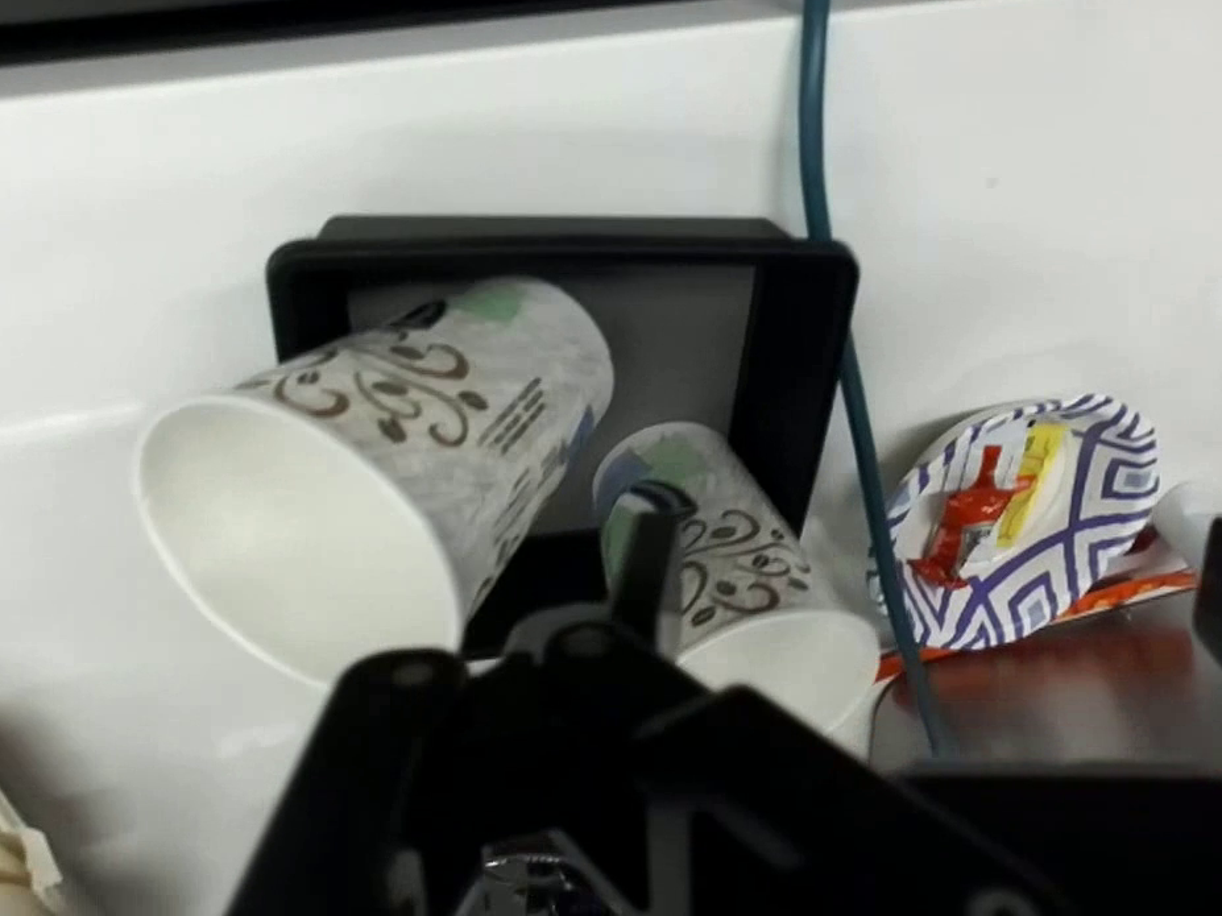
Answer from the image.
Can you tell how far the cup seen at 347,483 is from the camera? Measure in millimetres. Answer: Roughly 216mm.
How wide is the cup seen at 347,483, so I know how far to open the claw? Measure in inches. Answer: Roughly 3.1in.
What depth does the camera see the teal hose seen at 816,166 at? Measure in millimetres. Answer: Roughly 330mm.
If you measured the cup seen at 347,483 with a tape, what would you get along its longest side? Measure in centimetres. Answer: Roughly 12.3cm.
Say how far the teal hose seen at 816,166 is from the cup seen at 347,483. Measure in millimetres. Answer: Roughly 191mm.
